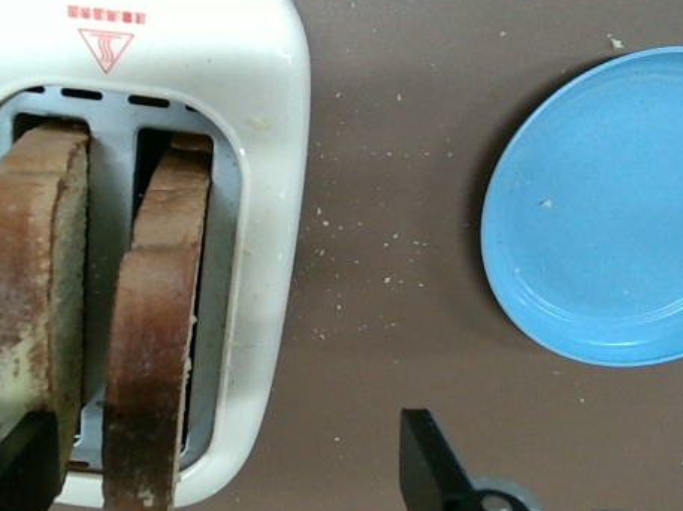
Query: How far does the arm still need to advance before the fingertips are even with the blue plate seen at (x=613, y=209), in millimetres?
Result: Approximately 197 mm.
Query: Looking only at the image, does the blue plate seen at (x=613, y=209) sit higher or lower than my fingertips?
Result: Higher.
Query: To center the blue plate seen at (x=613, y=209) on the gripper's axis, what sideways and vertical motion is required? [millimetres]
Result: 224 mm to the right, 40 mm up.
